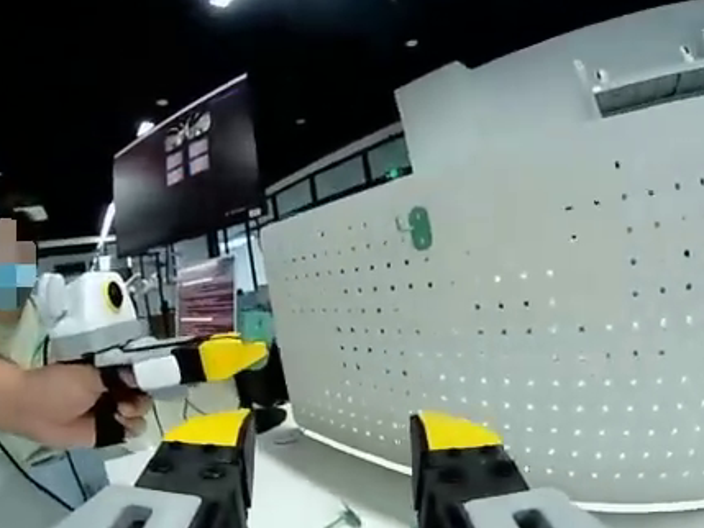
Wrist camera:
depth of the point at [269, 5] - 71.7 inches
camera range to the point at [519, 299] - 11.4 inches
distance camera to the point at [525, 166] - 10.6 inches
